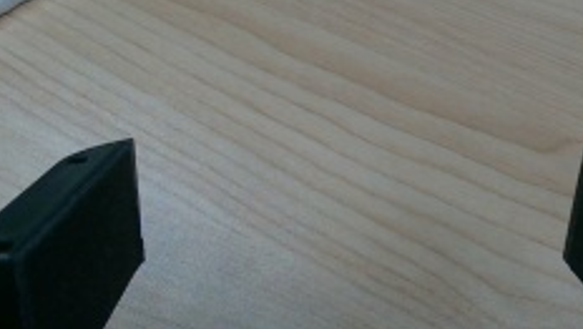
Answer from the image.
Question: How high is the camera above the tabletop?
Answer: The camera is at 4.5 in.

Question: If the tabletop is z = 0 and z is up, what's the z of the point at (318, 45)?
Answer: It's 0.0 in up.

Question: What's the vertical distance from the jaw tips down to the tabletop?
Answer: The drop is 1.1 in.

